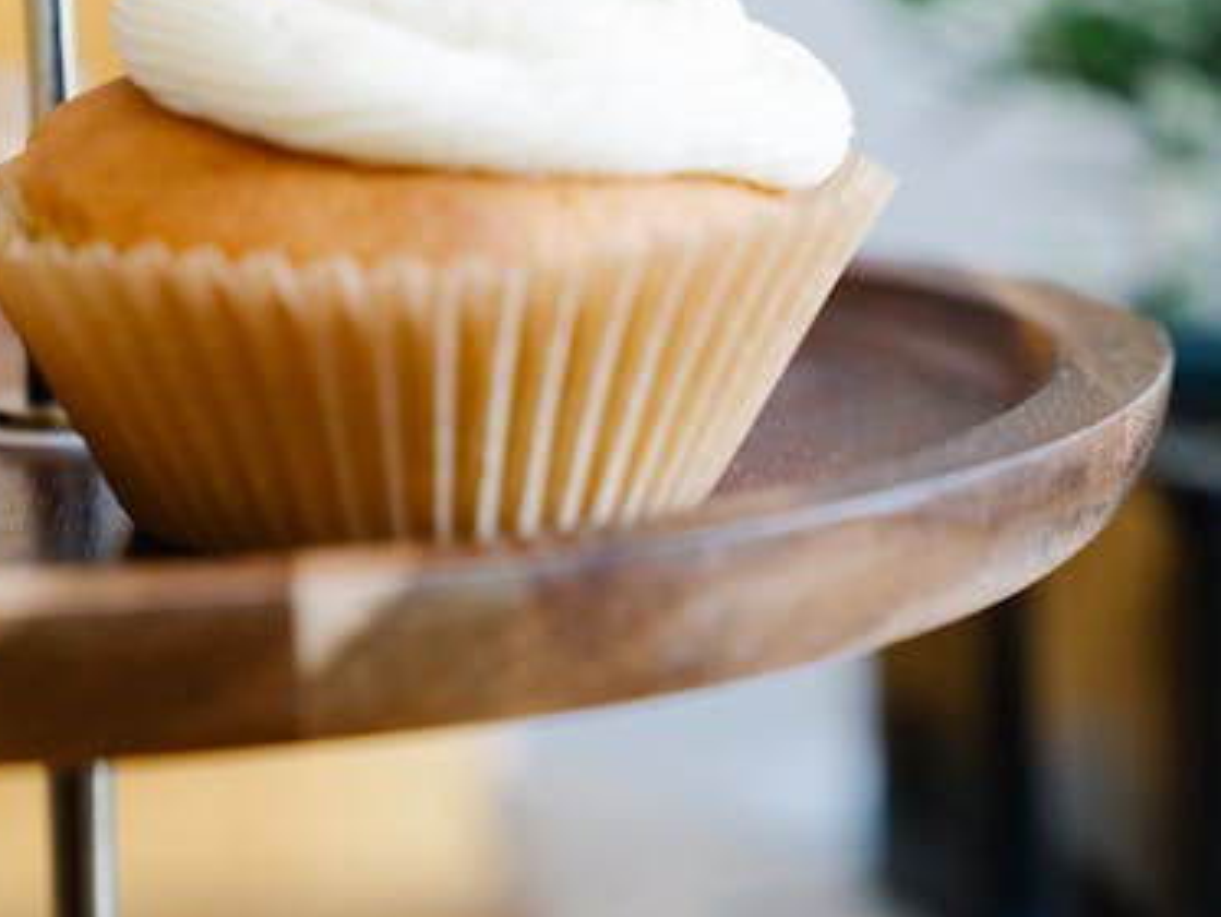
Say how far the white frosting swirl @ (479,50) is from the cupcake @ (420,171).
roughly 0.011 m
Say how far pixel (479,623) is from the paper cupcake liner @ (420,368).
roughly 0.035 m
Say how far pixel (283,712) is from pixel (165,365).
roughly 0.047 m
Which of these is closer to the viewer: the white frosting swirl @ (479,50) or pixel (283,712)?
pixel (283,712)
